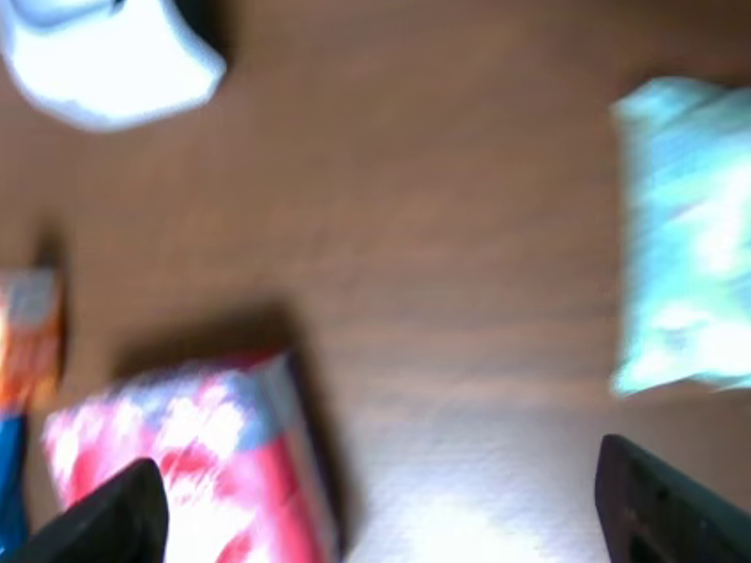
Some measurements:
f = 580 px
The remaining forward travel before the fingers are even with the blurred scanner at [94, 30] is 8.6 inches.
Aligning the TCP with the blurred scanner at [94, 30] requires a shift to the left.
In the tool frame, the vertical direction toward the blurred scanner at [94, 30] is up.
